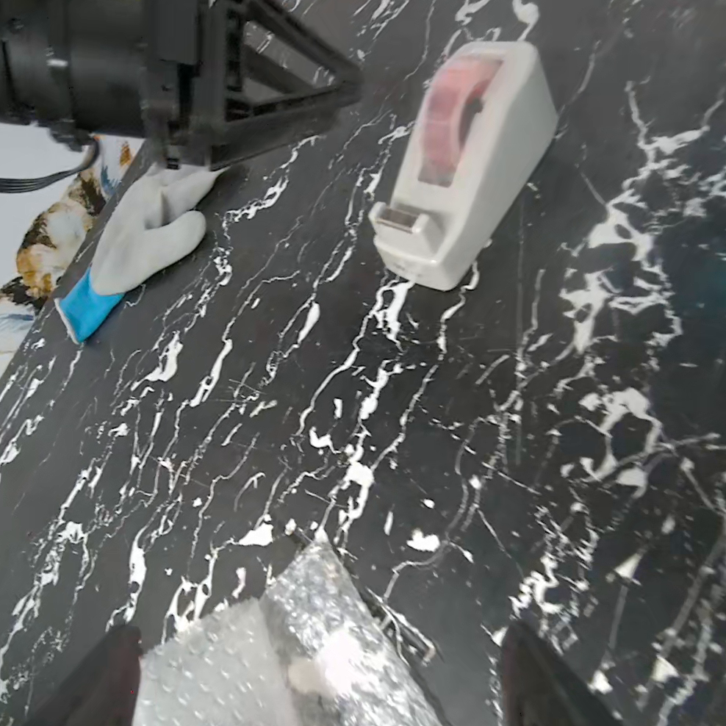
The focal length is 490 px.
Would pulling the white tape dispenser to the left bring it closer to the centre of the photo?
yes
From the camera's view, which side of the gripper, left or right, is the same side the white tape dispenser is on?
right
